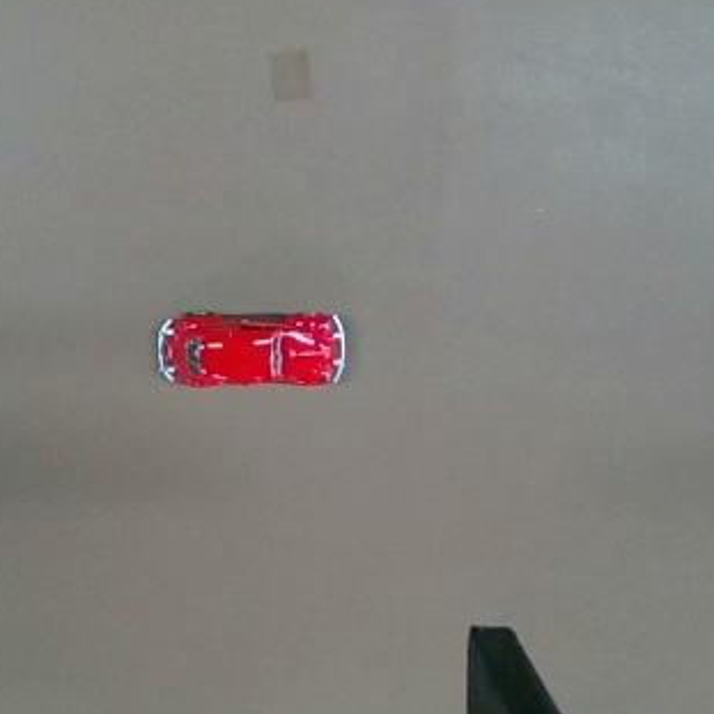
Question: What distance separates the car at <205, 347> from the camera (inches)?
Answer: approximately 21.7 in

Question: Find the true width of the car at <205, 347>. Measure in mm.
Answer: approximately 43 mm

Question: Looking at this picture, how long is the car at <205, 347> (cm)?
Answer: approximately 11.8 cm

